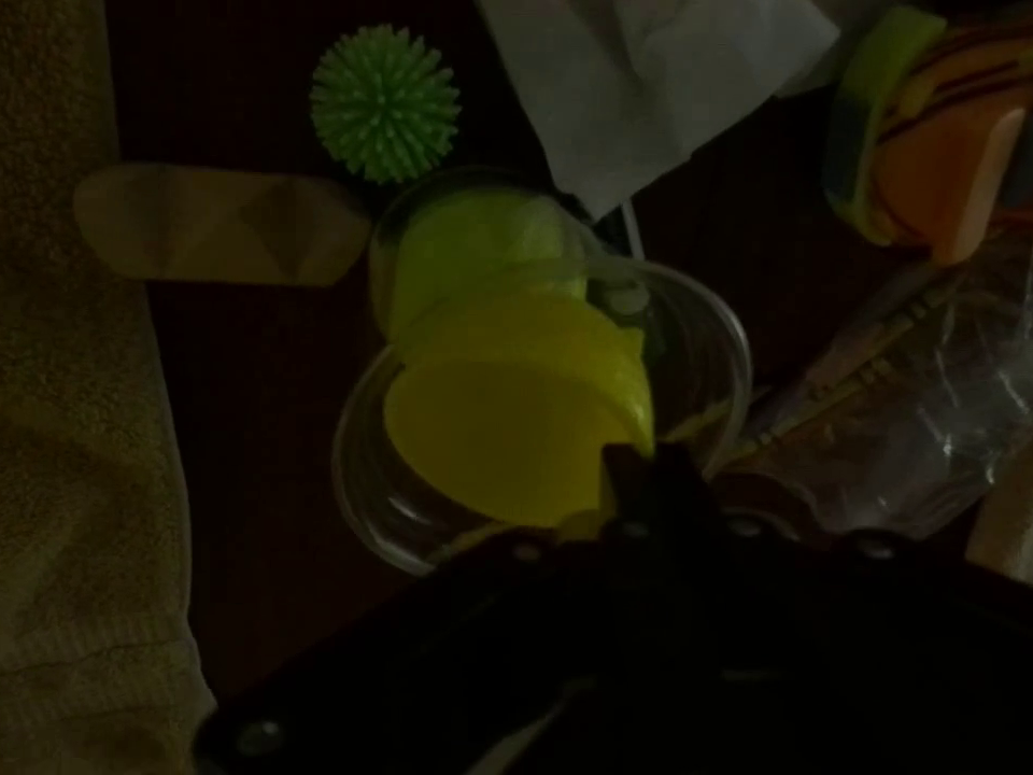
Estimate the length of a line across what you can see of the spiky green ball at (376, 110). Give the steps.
True span ≈ 4.0 cm
Edges: (321, 144), (448, 67)
Apparent span = sqrt((448 - 321)^2 + (144 - 67)^2) = 149 px
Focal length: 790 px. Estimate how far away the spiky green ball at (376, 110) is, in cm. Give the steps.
Distance from the camera = focal length * true span / apparent span = 790 * 4.0 / 149 = 21.2 cm
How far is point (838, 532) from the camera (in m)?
0.358
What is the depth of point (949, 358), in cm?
32.3
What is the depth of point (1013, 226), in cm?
25.4
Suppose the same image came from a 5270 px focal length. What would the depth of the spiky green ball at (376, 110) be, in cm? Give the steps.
Distance from the camera = focal length * true span / apparent span = 5270 * 4.0 / 149 = 141.5 cm
